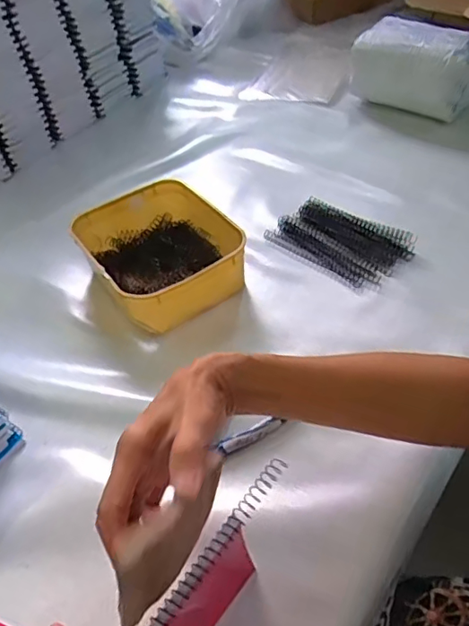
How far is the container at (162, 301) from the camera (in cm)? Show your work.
Opposite edges: (104, 287), (229, 218)
Real size ≈ 17.2 cm
Size in the image = √((229 − 104)² + (287 − 218)²) = 143 px
Focal length ≈ 540 px
Distance = focal length × real size ÷ size in the image = 540 × 17.2 ÷ 143 = 65.0 cm
